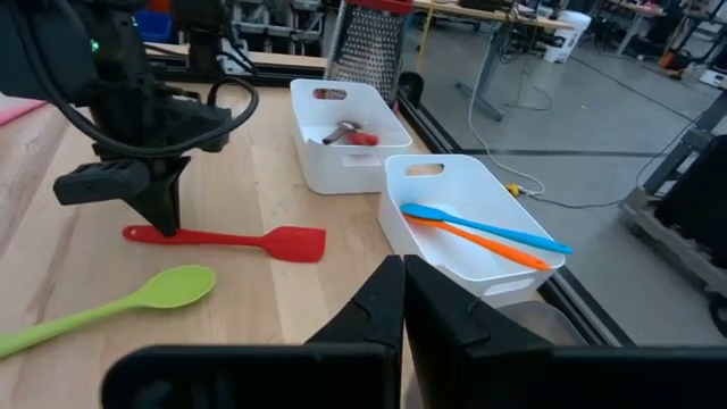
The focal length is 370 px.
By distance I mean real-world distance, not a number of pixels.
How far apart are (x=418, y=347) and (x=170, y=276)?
0.325 meters

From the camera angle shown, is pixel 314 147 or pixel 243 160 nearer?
pixel 314 147

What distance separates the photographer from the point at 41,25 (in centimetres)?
22.4

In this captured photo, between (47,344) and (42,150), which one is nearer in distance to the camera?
(47,344)

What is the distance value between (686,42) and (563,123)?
3.014 m

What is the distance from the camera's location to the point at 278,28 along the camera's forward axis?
2025 mm

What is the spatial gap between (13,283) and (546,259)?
49.7cm

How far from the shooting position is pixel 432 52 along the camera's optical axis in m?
4.151

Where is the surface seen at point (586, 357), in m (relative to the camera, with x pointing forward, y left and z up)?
(0.035, -0.021, -0.014)

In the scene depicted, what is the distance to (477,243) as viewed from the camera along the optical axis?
0.395 meters

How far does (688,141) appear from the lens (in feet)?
6.779

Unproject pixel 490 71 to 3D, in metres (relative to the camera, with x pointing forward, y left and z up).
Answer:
(2.879, -0.983, 1.066)

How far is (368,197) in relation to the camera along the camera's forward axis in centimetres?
51.4

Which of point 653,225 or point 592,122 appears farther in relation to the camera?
point 592,122

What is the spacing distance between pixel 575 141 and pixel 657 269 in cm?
140.7

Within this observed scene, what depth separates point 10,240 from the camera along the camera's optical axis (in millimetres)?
352

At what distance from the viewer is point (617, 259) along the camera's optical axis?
1.877 m
